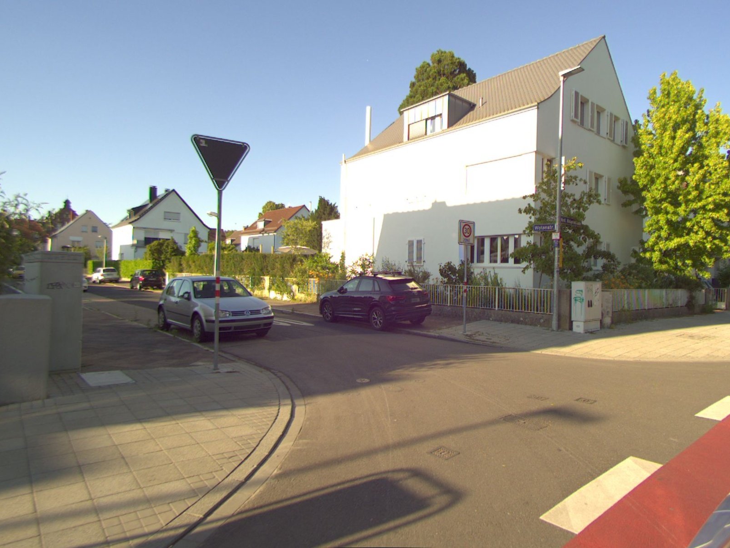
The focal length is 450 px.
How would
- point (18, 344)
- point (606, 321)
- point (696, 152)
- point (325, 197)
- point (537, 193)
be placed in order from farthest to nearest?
point (325, 197) → point (696, 152) → point (537, 193) → point (606, 321) → point (18, 344)

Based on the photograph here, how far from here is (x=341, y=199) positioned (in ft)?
85.2

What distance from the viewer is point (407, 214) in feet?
71.3

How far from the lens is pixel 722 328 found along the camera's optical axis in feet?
45.2

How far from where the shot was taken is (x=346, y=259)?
25603 mm

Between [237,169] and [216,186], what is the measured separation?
45 centimetres

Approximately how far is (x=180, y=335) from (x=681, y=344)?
1213 cm

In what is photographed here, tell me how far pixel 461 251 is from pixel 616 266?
620 centimetres

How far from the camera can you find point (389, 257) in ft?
74.6

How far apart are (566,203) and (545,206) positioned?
75.8 inches

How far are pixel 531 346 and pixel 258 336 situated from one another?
21.6ft

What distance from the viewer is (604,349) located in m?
10.1

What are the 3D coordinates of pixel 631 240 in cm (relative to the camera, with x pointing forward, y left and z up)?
(2182, -1310, 157)

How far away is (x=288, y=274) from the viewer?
24.5m

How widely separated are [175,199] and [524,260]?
5836cm

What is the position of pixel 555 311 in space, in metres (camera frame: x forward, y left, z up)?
(12.85, -5.49, -1.03)

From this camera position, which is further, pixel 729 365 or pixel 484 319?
pixel 484 319

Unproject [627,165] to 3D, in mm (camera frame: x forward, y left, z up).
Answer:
(21335, -12627, 4992)

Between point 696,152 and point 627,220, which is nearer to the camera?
point 696,152

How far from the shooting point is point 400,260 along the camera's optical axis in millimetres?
22121

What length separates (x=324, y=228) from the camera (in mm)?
31646

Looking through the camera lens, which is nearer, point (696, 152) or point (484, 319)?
point (484, 319)

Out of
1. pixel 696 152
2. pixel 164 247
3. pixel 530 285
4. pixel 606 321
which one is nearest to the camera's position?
pixel 606 321
